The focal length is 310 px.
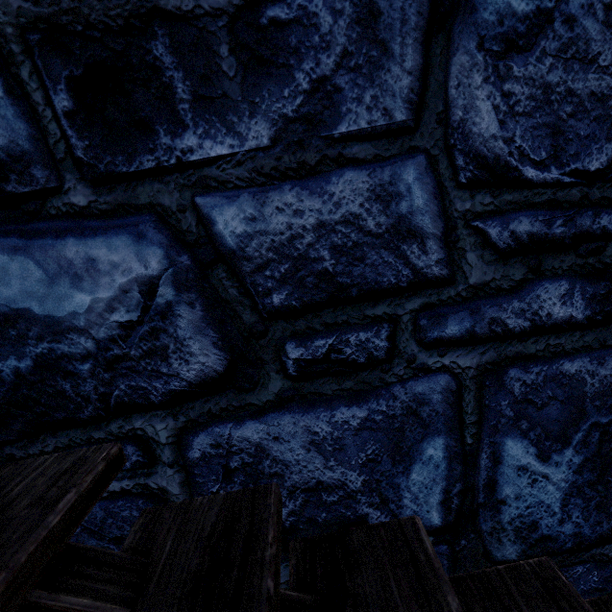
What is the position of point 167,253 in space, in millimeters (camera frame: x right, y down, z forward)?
(-374, -143, 834)

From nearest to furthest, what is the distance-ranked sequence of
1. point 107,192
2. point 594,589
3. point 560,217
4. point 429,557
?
point 429,557, point 107,192, point 560,217, point 594,589

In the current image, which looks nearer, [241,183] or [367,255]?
[241,183]

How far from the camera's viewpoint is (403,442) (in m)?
0.99

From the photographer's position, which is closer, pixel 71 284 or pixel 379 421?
pixel 71 284

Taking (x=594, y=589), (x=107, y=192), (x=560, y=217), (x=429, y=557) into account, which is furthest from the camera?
(x=594, y=589)

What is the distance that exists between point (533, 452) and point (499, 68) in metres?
1.15

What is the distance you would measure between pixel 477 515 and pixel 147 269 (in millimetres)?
1334

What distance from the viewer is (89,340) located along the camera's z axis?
2.86ft

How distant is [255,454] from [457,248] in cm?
87

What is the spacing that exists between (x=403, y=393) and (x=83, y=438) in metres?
0.99

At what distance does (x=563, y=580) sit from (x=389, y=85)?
1340 mm

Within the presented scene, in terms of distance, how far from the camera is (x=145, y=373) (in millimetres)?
900

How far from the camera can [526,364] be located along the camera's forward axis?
3.13 feet

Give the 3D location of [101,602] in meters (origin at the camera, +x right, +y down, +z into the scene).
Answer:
(-0.35, 0.51, 0.53)

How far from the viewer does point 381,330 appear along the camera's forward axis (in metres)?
0.91

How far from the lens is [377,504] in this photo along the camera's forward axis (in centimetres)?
103

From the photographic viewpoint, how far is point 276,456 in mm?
977

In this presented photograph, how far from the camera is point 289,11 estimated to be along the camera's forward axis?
733 mm

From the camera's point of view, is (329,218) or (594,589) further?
(594,589)

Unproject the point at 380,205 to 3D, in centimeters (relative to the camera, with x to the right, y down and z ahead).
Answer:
(20, -27, 83)

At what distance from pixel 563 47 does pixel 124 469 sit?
5.56 feet

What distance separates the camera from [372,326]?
0.90m
